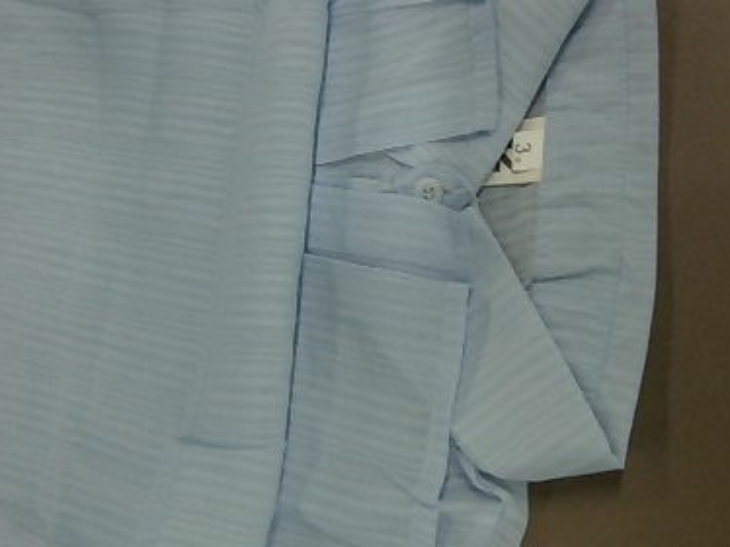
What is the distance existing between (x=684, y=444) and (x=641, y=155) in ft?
0.329

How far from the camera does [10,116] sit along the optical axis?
0.441 m

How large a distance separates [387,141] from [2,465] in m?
0.221

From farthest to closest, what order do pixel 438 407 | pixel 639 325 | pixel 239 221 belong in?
pixel 239 221 → pixel 438 407 → pixel 639 325

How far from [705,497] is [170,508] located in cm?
20.4

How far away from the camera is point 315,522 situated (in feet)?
1.116

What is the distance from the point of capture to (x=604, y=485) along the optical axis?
30.3 cm

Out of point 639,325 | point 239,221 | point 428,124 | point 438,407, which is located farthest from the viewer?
point 239,221

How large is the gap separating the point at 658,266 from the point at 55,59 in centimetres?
29.6

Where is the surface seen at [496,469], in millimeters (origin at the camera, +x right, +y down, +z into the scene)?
(45, 67, 309)

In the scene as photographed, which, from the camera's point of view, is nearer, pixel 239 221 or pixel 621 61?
pixel 621 61

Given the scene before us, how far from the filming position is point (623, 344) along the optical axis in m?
0.306

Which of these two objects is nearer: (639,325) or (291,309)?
(639,325)

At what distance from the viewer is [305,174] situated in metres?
0.367

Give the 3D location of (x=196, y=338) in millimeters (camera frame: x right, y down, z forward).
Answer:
(-70, 27, 377)

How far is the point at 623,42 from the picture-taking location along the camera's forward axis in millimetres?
322

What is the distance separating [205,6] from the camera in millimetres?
401

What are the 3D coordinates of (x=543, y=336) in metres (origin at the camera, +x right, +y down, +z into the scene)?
(0.063, 0.022, 0.316)

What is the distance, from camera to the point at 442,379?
1.071ft

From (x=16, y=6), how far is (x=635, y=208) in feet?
1.047

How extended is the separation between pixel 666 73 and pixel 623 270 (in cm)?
7.2

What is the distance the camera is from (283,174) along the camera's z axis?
37.0cm

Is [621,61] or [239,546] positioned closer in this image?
[621,61]
